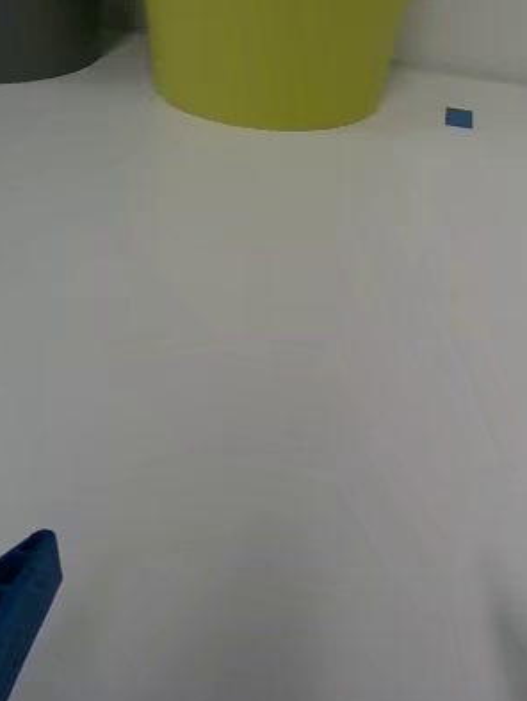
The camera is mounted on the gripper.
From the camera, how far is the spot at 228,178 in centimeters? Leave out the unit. 37.4
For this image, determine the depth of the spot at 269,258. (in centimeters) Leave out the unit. 31.2
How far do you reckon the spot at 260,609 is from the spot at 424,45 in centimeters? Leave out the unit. 50.4
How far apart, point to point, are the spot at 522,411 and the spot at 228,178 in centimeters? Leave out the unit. 20.5
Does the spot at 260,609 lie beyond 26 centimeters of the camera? Nope
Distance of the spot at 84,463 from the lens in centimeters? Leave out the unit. 21.1
